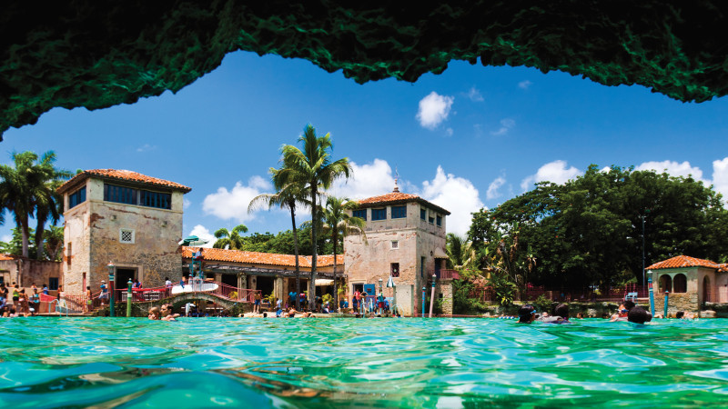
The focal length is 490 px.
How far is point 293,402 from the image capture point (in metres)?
3.29

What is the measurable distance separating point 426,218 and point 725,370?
3268cm

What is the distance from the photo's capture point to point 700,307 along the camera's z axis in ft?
90.0

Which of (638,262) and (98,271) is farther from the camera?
(638,262)

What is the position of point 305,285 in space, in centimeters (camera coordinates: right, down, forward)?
(-481, 667, 3978)

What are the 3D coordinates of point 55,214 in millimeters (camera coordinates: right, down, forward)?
(-24317, 824, 38219)

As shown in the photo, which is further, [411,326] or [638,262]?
[638,262]

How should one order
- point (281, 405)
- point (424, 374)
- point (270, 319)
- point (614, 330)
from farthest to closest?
point (270, 319) > point (614, 330) > point (424, 374) > point (281, 405)

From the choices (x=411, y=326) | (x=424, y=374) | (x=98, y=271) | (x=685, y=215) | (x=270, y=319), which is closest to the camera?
(x=424, y=374)

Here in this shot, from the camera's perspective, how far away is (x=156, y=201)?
3000 centimetres

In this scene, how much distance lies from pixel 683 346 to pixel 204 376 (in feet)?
24.0

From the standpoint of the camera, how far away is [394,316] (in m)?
29.8

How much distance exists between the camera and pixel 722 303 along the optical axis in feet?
89.6

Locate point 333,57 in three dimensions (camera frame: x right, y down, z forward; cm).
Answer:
(-23, -112, 369)

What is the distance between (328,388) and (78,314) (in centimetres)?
2380

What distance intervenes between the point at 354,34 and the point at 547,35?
4.60 feet

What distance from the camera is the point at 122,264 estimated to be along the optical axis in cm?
2806

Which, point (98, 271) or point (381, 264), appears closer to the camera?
point (98, 271)

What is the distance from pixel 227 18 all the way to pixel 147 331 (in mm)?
10503

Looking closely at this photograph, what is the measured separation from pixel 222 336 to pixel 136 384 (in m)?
6.58

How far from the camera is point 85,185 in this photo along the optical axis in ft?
91.0

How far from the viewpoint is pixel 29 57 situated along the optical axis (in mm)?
2801

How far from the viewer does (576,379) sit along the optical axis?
4.34m
